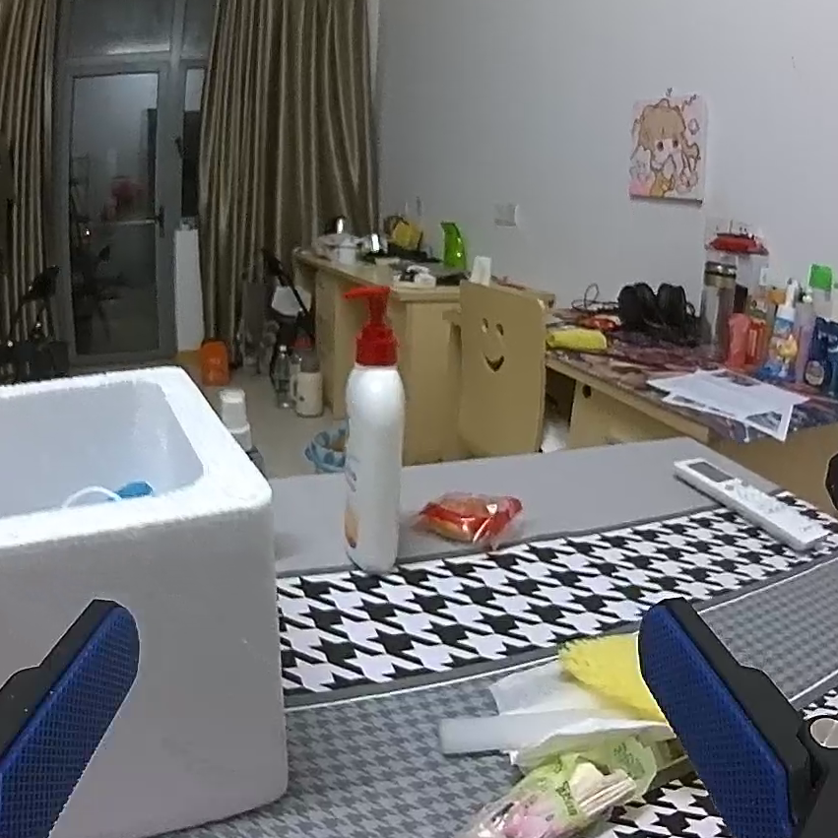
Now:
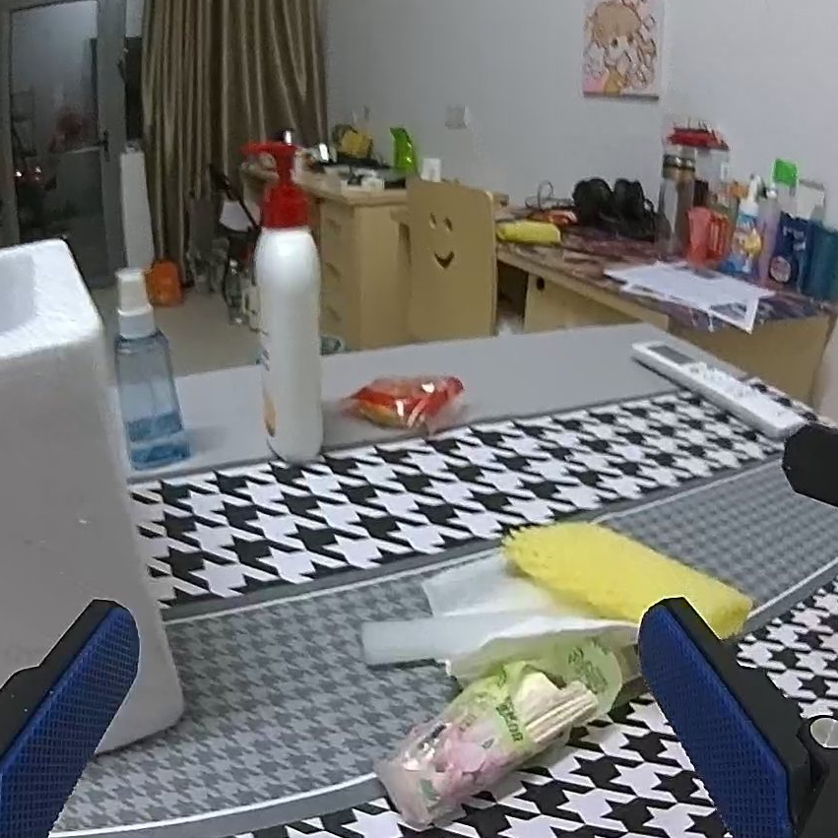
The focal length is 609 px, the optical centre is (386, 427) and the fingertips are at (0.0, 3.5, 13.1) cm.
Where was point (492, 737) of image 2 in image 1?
[553, 812]
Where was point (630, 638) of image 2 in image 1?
[663, 734]
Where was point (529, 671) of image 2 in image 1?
[581, 761]
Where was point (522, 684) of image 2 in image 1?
[575, 771]
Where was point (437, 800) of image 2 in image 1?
out of view
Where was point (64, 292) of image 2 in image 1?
[211, 436]
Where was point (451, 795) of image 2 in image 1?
out of view
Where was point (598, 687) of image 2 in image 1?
[636, 775]
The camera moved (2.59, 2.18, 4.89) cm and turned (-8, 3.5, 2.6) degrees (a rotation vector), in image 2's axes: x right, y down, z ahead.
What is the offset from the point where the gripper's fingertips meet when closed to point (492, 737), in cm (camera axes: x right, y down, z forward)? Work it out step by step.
Match in image 1: (553, 812)
Lens distortion: too large to triangulate
Estimated depth ≈ 17.6 cm
Right of the camera ≈ 3.4 cm
Down from the camera ≈ 10.0 cm
From the fingertips = (right, down, depth) − fingertips = (3.4, 10.0, 17.6) − (0.0, 3.5, 13.1) = (3.4, 6.5, 4.5) cm
Between the fingers? no
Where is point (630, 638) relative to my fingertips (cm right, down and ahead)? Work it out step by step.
Match in image 1: (663, 734)
Lens distortion: too large to triangulate
Estimated depth ≈ 20.2 cm
Right of the camera ≈ 9.0 cm
Down from the camera ≈ 7.8 cm
From the fingertips = (right, down, depth) − fingertips = (9.0, 7.8, 20.2) − (0.0, 3.5, 13.1) = (9.0, 4.3, 7.1) cm
Between the fingers? no
